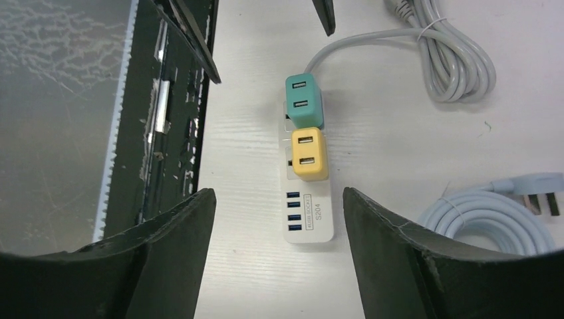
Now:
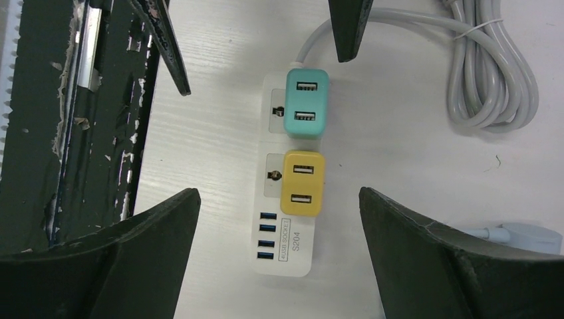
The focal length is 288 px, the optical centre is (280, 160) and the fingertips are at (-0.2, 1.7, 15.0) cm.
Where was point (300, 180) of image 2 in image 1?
[304, 148]
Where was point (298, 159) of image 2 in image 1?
[300, 133]
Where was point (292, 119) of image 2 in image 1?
[292, 108]
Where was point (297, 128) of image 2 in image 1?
[296, 113]
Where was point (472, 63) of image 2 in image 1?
[436, 55]
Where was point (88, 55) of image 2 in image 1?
[161, 110]
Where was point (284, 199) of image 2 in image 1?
[295, 165]
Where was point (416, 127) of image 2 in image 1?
[405, 113]
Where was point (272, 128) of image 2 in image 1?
[287, 128]
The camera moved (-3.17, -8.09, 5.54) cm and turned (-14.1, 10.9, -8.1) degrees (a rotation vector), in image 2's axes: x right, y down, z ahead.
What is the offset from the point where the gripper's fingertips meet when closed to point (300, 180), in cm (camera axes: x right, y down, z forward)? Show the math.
In image 1: (304, 148)
Lens distortion: small
Without the rotation = (304, 148) rotated by (14.1, -10.9, 8.1) degrees = (256, 74)
Shift in y = 74 − 180 = -106 px
Pixels from centre = 74 − 160 = -86 px
Depth = (focal length × move down − pixels from centre × move ahead) ÷ shift = (288 × (-8.09) − (-86) × 5.54) ÷ (-106) = (-2329.92 − (-476.44)) ÷ (-106) = -1853.48 ÷ (-106) = 17.5 cm
Right of the camera = (x − centre x) × depth ÷ focal length = (300 − 280) × 17.5 ÷ 288 = 1.2 cm
Down from the camera = (y − centre y) × depth ÷ focal length = (180 − 160) × 17.5 ÷ 288 = 1.2 cm
From the fingertips = (right, down, depth) − fingertips = (1.2, 1.2, 17.5) − (-0.2, 1.7, 15.0) = (1.4, -0.5, 2.5) cm
Would the fingertips close on that exact spot? no
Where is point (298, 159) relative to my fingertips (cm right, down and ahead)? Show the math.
In image 1: (300, 133)
Lens distortion: small
Without the rotation = (300, 133) rotated by (14.1, -10.9, 8.1) degrees = (254, 57)
Shift in y = 57 − 159 = -102 px
Pixels from centre = 57 − 160 = -103 px
Depth = (focal length × move down − pixels from centre × move ahead) ÷ shift = (288 × (-8.09) − (-103) × 5.54) ÷ (-102) = (-2329.92 − (-570.62)) ÷ (-102) = -1759.3 ÷ (-102) = 17.2 cm
Right of the camera = (x − centre x) × depth ÷ focal length = (298 − 280) × 17.2 ÷ 288 = 1.1 cm
Down from the camera = (y − centre y) × depth ÷ focal length = (159 − 160) × 17.2 ÷ 288 = -0.1 cm
From the fingertips = (right, down, depth) − fingertips = (1.1, -0.1, 17.2) − (-0.2, 1.7, 15.0) = (1.3, -1.8, 2.2) cm
Would the fingertips close on that exact spot? no
